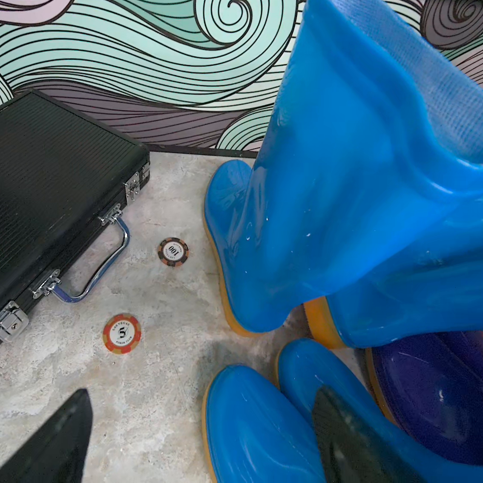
Input: How wide must the gripper open to fit around the red poker chip @ 122,329? Tell me briefly.
Output: To grasp the red poker chip @ 122,329, the gripper must open about 40mm.
